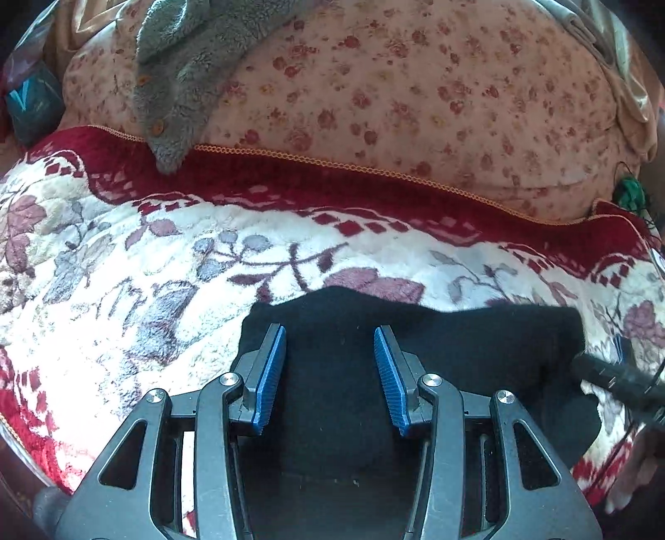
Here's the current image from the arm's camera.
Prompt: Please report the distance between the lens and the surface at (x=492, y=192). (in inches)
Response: 13.8

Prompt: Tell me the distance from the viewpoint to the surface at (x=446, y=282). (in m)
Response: 0.233

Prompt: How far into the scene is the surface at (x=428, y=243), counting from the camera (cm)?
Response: 27.7

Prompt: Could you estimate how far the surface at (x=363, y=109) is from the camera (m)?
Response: 0.314

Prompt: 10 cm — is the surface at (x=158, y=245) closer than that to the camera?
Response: Nope

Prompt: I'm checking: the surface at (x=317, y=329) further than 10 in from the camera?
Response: Nope

